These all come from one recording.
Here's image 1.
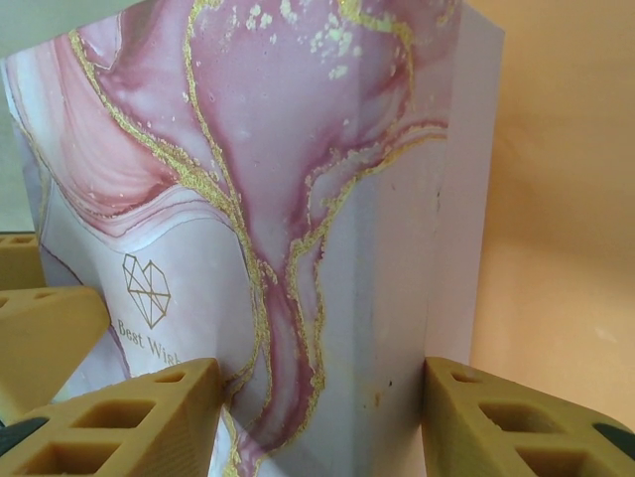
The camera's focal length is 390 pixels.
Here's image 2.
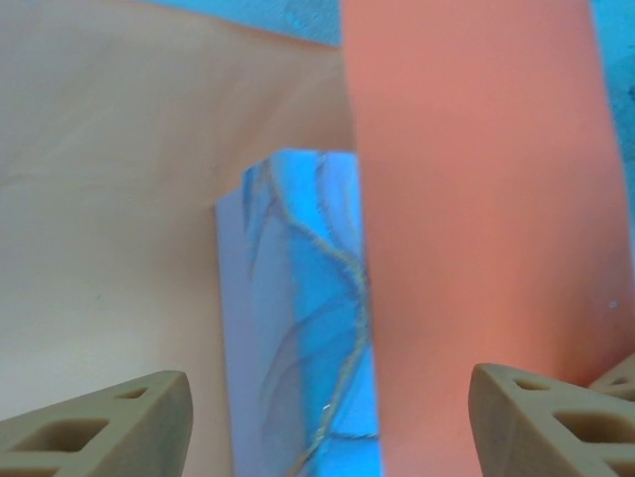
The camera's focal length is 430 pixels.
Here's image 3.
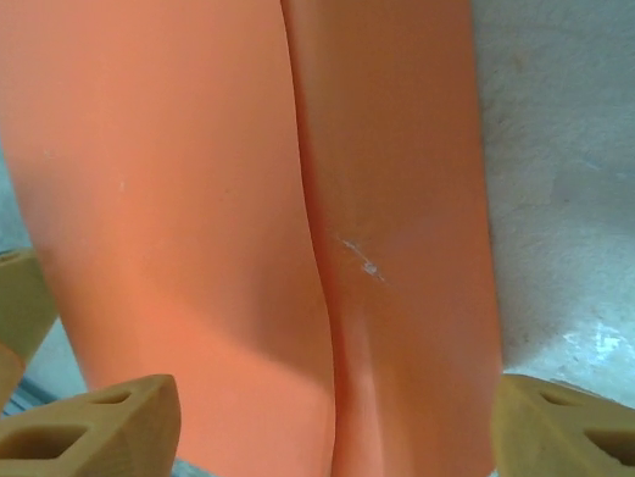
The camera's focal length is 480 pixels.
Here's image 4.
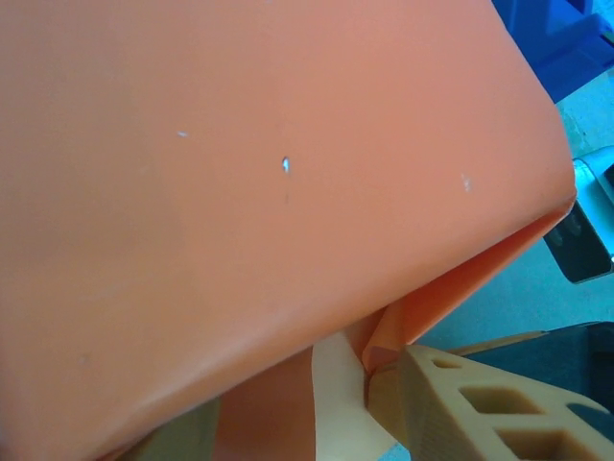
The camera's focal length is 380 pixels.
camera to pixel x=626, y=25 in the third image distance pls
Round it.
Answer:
0.11 metres
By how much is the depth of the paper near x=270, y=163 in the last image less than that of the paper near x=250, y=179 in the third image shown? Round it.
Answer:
0.03 metres
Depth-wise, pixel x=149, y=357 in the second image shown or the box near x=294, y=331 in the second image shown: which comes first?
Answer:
the box near x=294, y=331 in the second image shown
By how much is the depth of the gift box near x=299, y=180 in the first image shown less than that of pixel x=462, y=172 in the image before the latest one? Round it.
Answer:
0.06 metres
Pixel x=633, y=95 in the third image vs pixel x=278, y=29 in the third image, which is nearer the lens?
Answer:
pixel x=278, y=29 in the third image
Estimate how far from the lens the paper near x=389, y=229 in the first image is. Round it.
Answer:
0.06 metres
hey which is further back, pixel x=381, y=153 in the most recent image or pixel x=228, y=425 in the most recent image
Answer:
pixel x=228, y=425 in the most recent image
